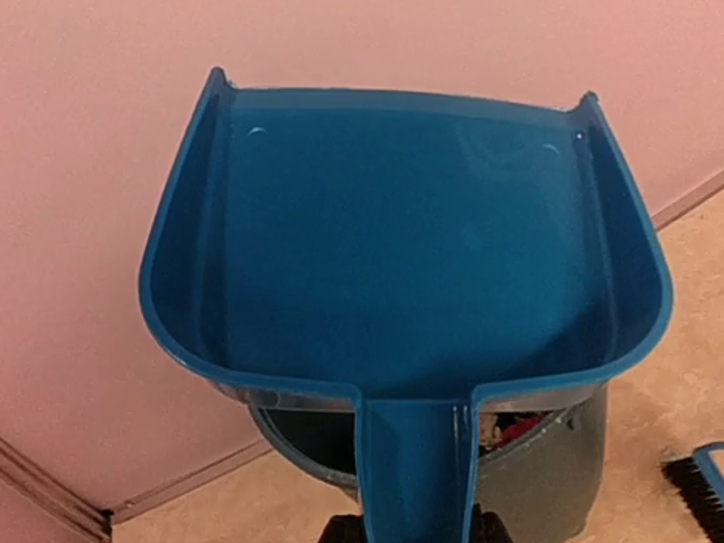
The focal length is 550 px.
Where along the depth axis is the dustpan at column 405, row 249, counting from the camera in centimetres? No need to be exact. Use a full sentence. In this image, the depth of the dustpan at column 405, row 249 is roughly 13 centimetres.
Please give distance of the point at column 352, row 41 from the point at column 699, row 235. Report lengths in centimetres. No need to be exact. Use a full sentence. The distance separating the point at column 352, row 41 and the point at column 699, row 235 is roughly 51 centimetres.
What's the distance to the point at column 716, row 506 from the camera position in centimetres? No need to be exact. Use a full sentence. The camera is separated from the point at column 716, row 506 by 39 centimetres.
